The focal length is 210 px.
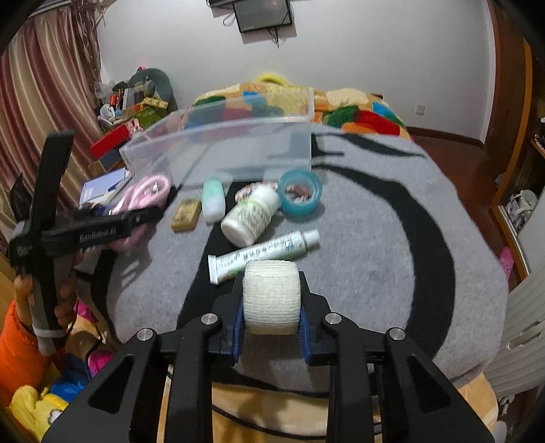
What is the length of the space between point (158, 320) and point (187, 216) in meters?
0.104

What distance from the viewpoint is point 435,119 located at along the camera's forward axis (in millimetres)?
1348

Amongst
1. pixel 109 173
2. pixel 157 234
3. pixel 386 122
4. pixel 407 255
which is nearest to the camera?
pixel 407 255

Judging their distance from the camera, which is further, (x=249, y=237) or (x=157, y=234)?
(x=157, y=234)

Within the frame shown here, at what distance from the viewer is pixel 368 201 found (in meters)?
0.188

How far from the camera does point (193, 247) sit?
178mm

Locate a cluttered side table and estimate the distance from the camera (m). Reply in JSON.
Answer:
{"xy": [134, 101], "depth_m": 1.336}

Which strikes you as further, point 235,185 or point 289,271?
point 235,185

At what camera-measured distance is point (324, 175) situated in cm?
23.0

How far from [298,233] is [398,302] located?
0.287ft

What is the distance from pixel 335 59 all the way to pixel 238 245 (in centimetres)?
173.2

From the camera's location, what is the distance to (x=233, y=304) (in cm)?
8.5

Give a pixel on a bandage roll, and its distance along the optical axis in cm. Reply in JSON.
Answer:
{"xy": [272, 295], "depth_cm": 8.9}

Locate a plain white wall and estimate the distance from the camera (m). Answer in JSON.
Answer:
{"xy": [358, 60], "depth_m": 1.190}

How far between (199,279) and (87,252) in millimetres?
185

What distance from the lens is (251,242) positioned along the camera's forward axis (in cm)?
15.8

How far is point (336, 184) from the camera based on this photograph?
215 millimetres

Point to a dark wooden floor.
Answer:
[455, 157]

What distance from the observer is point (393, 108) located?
1.413 m

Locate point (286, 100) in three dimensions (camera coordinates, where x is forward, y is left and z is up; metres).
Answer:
(0.299, -0.024, 0.193)

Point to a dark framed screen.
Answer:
(263,13)

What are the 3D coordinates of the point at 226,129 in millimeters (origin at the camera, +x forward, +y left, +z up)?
(200, 47, 95)
